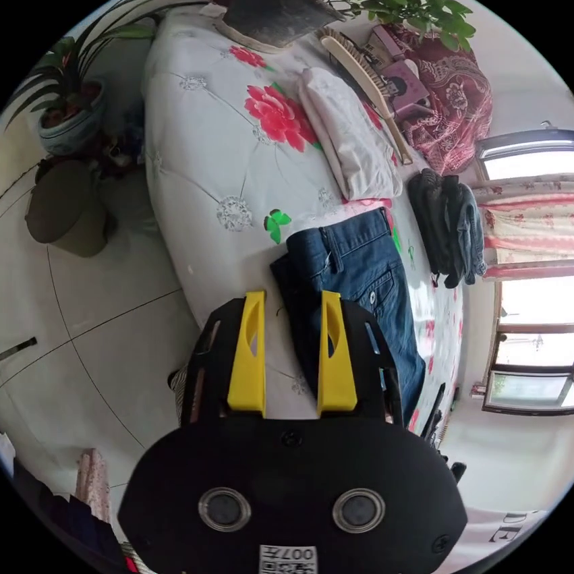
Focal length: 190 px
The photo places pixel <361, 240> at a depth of 26.8 centimeters.
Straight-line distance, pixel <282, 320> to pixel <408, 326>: 31.6 centimeters.
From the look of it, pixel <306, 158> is 26.9 centimeters from the camera.
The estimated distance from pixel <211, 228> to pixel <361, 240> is 20.7 centimeters.
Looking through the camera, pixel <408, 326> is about 36.4 centimeters away.
